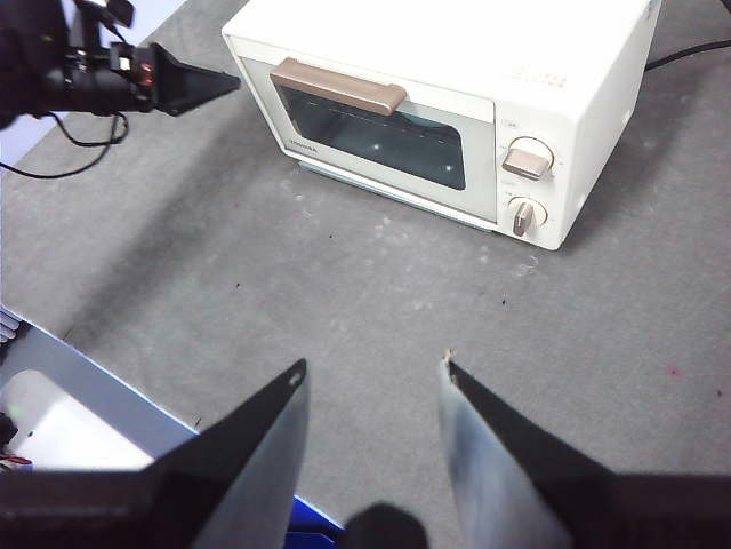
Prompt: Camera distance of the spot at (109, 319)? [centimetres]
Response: Estimated at 60.7 centimetres.

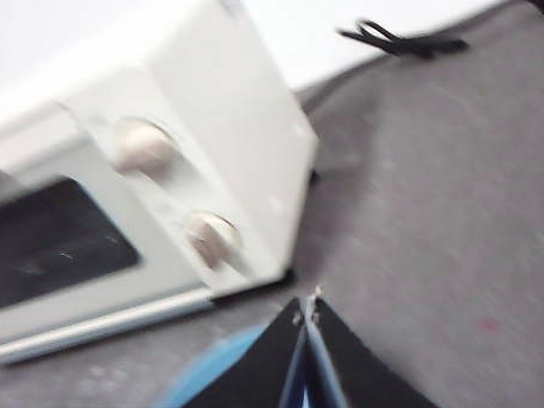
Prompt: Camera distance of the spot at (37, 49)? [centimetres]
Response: Estimated at 82.4 centimetres.

